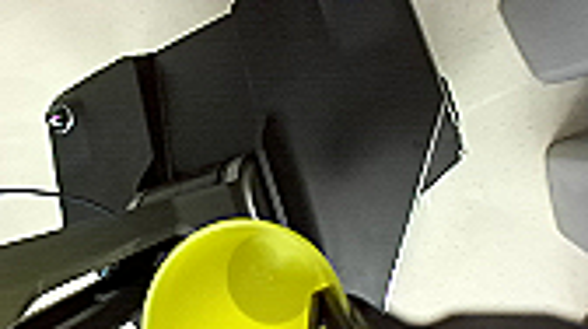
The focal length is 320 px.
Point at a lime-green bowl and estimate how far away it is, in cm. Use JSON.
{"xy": [239, 281], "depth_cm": 17.7}
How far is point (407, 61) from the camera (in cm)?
39.2
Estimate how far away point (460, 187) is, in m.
0.66
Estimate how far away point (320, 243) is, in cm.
40.0
